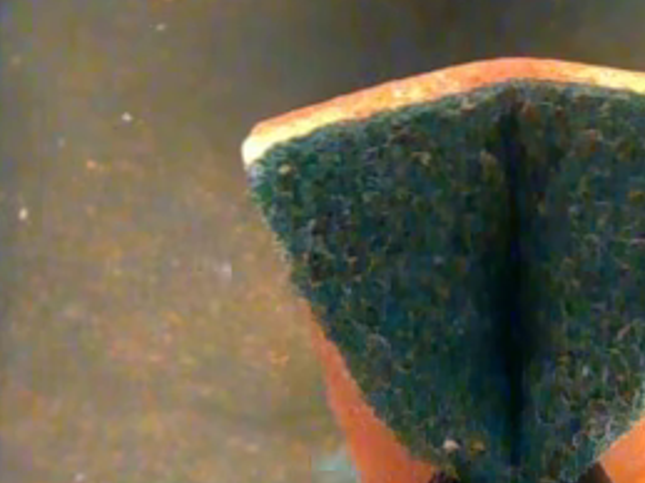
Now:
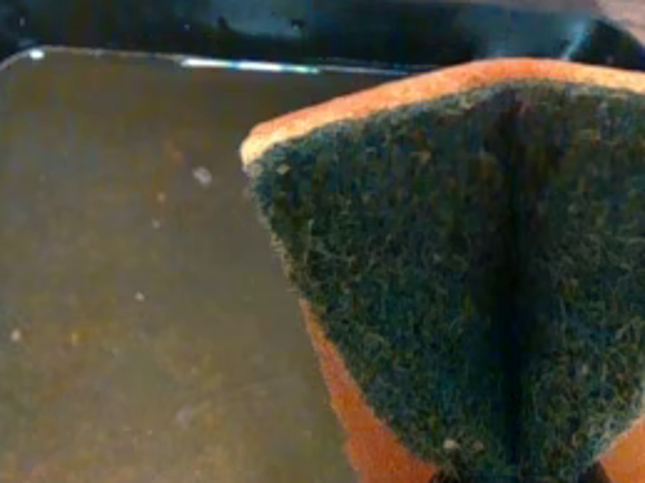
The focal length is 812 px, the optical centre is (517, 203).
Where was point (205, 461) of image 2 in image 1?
[251, 307]
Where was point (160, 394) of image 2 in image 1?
[203, 231]
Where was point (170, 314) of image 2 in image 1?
[213, 144]
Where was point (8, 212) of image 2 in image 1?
[33, 20]
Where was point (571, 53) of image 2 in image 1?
out of view
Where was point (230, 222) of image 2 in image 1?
[280, 43]
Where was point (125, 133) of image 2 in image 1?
out of view
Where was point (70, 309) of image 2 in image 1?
[104, 133]
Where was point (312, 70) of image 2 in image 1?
out of view
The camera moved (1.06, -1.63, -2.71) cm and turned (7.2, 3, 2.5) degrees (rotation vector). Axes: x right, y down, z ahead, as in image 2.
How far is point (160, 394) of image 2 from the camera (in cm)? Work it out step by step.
Match in image 1: (203, 231)
Lens distortion: small
Without the rotation = (203, 231) rotated by (-7.2, -3, -2.5) degrees = (152, 351)
Parallax in y = 351 - 394 = -43 px
Pixels from centre = 351 - 203 = 148 px
Depth = (focal length * move down - pixels from centre * move ahead) / parallax = (812 * (-1.63) - 148 * (-2.71)) / (-43) = (-1323.56 - (-401.08)) / (-43) = -922.48 / (-43) = 21.5 cm
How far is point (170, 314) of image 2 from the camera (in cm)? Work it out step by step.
Match in image 1: (213, 144)
Lens distortion: small
Without the rotation = (213, 144) rotated by (-7.2, -3, -2.5) degrees = (163, 261)
Parallax in y = 261 - 314 = -53 px
Pixels from centre = 261 - 203 = 58 px
Depth = (focal length * move down - pixels from centre * move ahead) / parallax = (812 * (-1.63) - 58 * (-2.71)) / (-53) = (-1323.56 - (-157.18)) / (-53) = -1166.38 / (-53) = 22.0 cm
